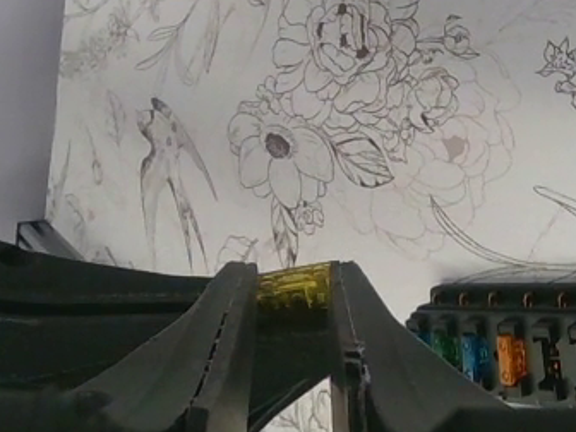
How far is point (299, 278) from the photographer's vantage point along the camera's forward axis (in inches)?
5.70

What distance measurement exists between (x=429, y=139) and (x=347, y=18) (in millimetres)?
86

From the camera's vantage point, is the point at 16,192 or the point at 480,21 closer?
the point at 480,21

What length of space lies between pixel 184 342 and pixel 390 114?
26.8 cm

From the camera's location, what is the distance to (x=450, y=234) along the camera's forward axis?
0.324m

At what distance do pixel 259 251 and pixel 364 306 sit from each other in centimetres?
32.3

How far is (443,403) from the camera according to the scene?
0.248 ft

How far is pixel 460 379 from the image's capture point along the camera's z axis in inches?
3.36

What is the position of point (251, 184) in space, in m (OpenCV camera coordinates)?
(-0.024, -0.021, 0.437)

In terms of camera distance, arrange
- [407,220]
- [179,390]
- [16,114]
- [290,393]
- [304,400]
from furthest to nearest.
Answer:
1. [16,114]
2. [304,400]
3. [407,220]
4. [290,393]
5. [179,390]

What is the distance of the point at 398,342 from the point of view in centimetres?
9.8

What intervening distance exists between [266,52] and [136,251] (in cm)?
22.4

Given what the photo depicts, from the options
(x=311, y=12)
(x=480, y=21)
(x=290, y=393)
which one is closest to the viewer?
(x=290, y=393)

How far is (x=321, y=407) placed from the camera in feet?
1.323

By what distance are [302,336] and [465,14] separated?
0.212 m

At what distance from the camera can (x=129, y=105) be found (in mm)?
548

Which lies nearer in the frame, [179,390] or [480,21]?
[179,390]

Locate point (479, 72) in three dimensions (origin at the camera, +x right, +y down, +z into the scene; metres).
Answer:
(0.087, -0.065, 0.305)

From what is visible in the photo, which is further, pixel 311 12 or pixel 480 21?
pixel 311 12

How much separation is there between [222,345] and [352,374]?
2.0 cm

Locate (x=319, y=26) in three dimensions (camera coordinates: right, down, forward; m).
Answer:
(0.018, -0.107, 0.379)

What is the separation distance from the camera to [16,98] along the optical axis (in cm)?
65.9

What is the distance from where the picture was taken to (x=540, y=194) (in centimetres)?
28.7
